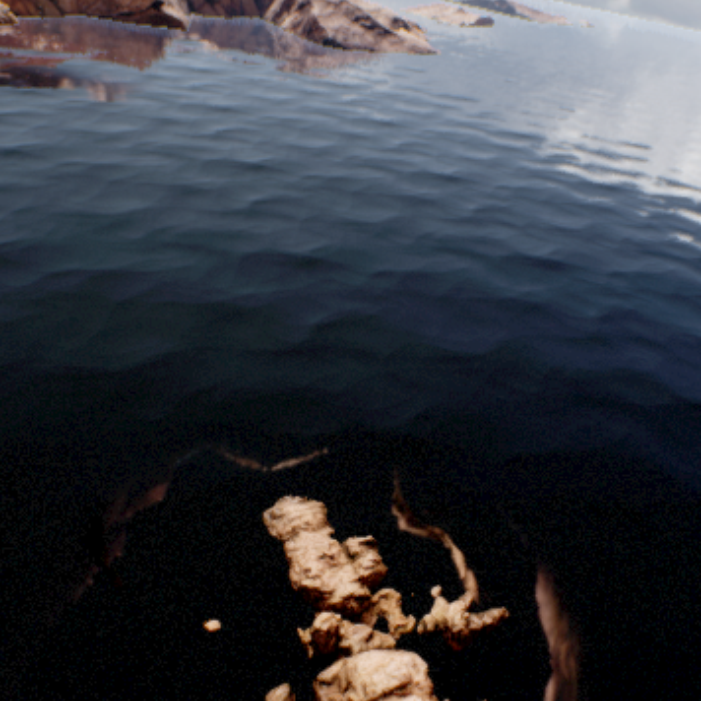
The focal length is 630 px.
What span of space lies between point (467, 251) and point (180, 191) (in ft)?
76.5

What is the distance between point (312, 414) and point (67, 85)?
6290 centimetres

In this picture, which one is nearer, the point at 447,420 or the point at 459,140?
the point at 447,420

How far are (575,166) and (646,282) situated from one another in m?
33.6

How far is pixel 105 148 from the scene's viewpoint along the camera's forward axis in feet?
196

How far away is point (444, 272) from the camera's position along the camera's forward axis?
47.0 meters

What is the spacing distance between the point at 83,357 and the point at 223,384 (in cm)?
704

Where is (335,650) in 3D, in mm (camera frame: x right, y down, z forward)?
(-479, 9556, 18903)

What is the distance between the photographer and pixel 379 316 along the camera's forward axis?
3987cm

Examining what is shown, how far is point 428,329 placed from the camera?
39.2 metres

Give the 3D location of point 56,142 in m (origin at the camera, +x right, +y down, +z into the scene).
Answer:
(-25.38, -17.49, 59.03)

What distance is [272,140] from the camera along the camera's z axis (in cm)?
6966

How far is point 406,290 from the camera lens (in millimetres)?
43605

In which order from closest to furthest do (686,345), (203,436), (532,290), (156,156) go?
(203,436)
(686,345)
(532,290)
(156,156)

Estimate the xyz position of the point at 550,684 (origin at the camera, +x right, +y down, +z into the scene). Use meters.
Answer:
(6.64, 11.04, 19.27)

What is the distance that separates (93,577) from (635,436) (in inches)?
1045

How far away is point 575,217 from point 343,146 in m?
25.8

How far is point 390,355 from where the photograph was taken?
36029 millimetres

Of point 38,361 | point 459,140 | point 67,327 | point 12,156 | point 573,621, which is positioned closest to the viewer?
point 573,621

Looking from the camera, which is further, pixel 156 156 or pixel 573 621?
pixel 156 156

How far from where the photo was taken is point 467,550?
78.6 ft

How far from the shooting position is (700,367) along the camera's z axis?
1570 inches

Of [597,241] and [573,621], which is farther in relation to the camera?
[597,241]
